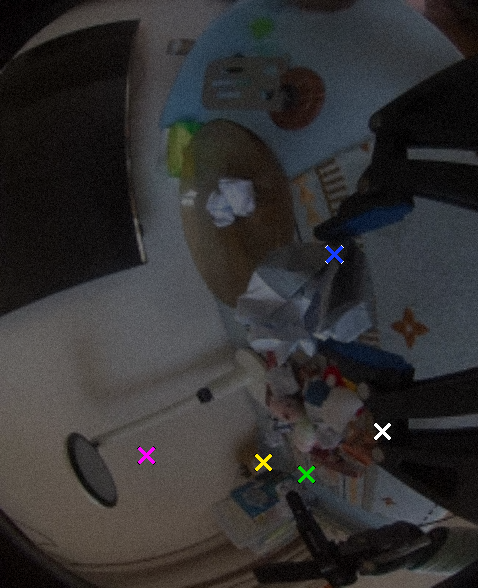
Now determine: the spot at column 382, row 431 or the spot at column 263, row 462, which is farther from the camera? I'd go with the spot at column 263, row 462.
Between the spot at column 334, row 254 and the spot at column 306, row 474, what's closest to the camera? Going with the spot at column 334, row 254.
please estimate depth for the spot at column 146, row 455 I'd estimate 43.0 cm.
